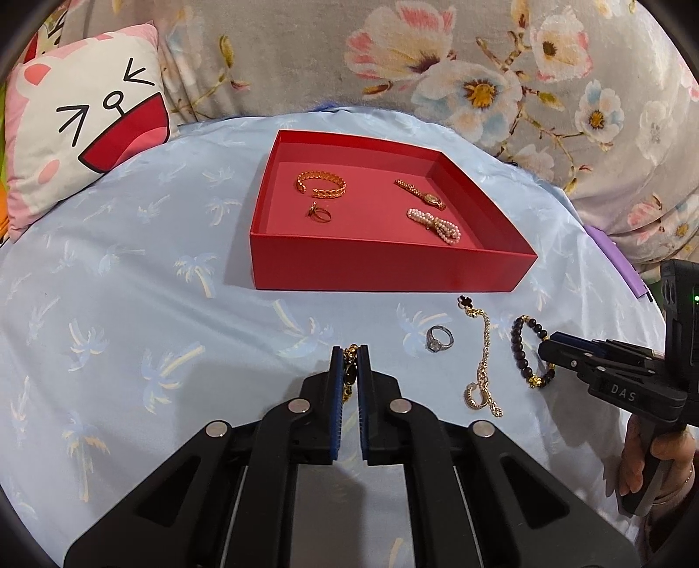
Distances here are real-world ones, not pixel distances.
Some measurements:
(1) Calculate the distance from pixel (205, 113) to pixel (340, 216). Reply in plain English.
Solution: Approximately 43 centimeters.
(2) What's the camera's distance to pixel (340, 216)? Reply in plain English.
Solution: The depth is 27 centimeters.
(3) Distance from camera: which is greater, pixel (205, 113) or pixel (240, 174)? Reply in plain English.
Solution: Farther: pixel (205, 113)
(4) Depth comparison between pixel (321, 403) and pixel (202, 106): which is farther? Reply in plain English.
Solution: It's pixel (202, 106).
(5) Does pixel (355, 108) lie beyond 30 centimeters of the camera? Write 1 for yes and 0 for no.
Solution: 1
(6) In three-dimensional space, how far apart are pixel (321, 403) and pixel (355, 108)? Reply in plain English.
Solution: Close to 50 centimeters.
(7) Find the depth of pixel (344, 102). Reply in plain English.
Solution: Pixel (344, 102) sits about 43 centimeters away.
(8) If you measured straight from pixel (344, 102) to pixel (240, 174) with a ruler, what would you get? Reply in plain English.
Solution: My estimate is 27 centimeters.
